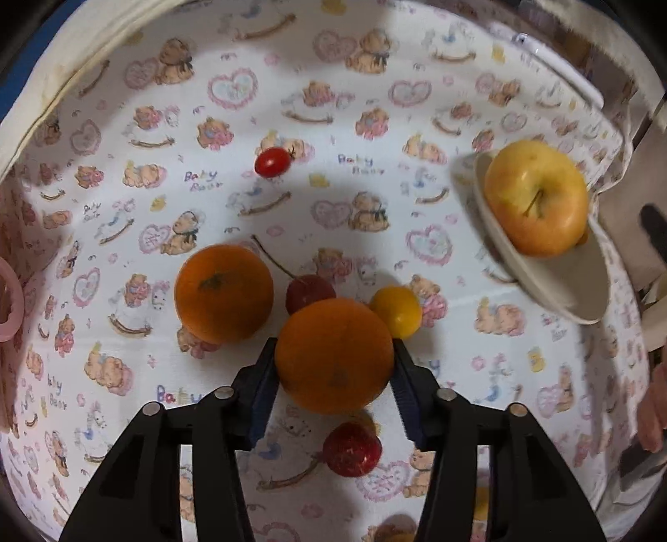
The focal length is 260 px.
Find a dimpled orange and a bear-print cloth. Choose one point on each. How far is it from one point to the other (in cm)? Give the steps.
Dimpled orange: at (334, 349), depth ≈ 9.1 cm
Bear-print cloth: at (383, 98), depth ≈ 16.0 cm
Offset across the image ≈ 16.9 cm
Depth offset = 16.0 - 9.1 = 6.9 cm
Distance = √(offset across the image² + depth offset²) = √(16.9² + 6.9²) = 18.3 cm
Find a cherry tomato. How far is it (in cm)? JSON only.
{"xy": [274, 160], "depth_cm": 17.2}
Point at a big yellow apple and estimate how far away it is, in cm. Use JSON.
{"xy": [536, 194], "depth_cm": 11.8}
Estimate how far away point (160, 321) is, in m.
0.127
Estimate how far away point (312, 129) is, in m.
0.184
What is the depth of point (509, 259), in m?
0.147
